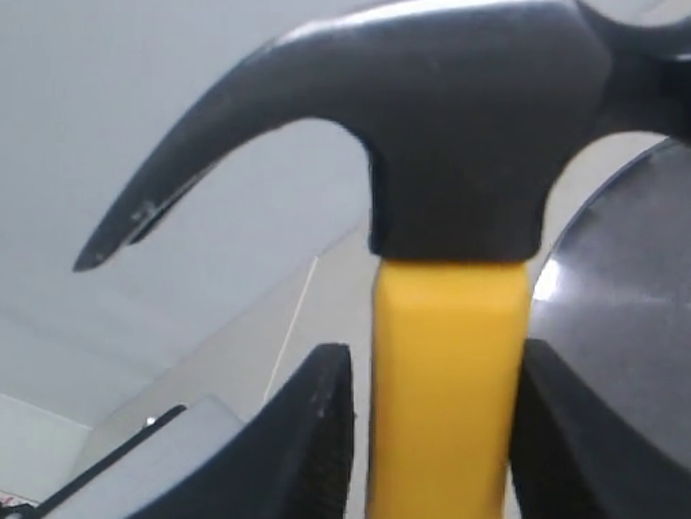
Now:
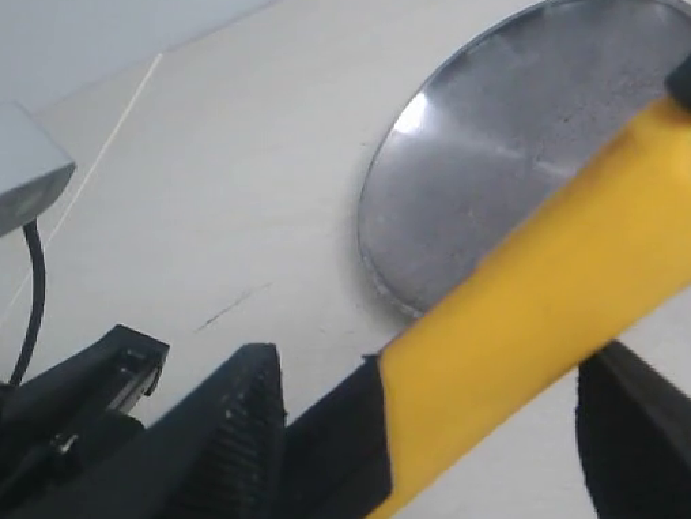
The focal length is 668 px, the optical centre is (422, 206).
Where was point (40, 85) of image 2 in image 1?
[221, 310]
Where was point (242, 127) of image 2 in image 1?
hidden
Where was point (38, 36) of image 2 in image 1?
[216, 269]
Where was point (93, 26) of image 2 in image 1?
[258, 251]
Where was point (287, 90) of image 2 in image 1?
hidden
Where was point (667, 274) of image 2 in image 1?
moved
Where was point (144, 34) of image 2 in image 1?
[300, 248]
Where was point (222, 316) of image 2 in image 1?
hidden
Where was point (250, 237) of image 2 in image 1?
hidden
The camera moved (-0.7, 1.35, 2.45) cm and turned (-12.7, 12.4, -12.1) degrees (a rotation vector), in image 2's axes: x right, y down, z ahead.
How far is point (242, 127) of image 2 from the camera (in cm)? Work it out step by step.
Match in image 1: hidden, so can't triangulate
Depth by eye ≈ 60.2 cm
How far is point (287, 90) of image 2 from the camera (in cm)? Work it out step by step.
Match in image 1: hidden, so can't triangulate
Depth by eye ≈ 59.1 cm
